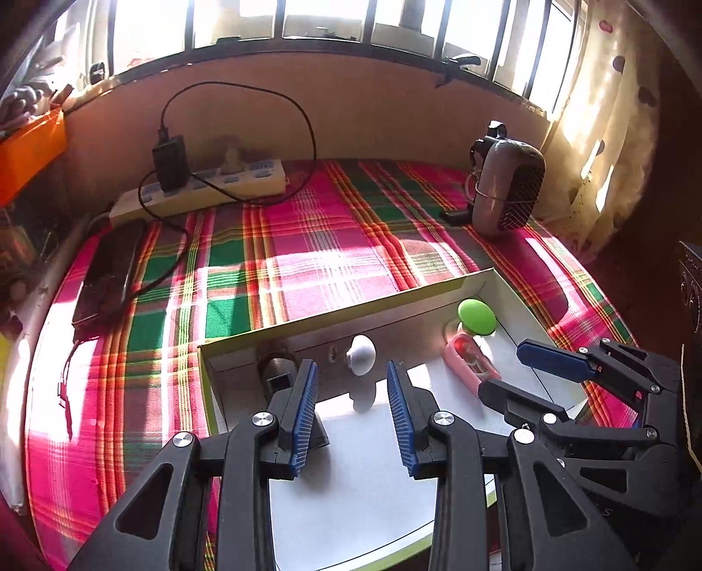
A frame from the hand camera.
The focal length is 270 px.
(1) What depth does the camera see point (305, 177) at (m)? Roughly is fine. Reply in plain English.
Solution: The distance from the camera to point (305, 177) is 0.37 metres.
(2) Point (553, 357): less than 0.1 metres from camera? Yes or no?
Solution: no
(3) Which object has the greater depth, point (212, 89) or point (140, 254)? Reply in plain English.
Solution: Comparing how far point (212, 89) and point (140, 254) are from the camera, the farther is point (212, 89).
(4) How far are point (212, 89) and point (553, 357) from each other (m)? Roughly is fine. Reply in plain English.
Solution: Taking depth into account, point (212, 89) and point (553, 357) are 0.51 metres apart.
